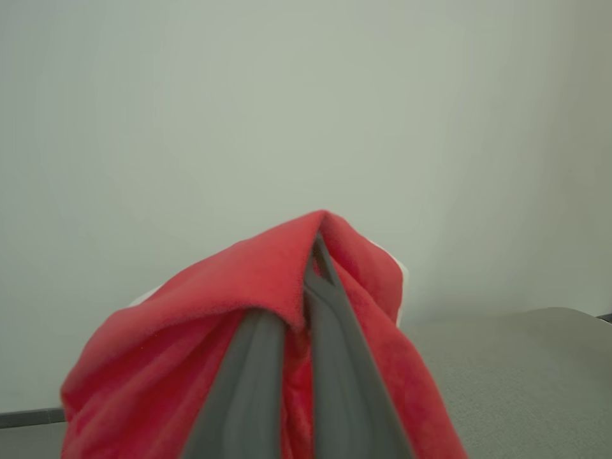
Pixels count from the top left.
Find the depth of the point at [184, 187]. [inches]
25.9
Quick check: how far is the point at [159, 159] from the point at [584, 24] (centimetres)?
97.8
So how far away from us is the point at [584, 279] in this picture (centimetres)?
99.4
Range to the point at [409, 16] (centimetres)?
65.4
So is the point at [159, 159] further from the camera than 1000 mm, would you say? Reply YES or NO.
NO
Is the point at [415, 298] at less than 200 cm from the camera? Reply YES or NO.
YES
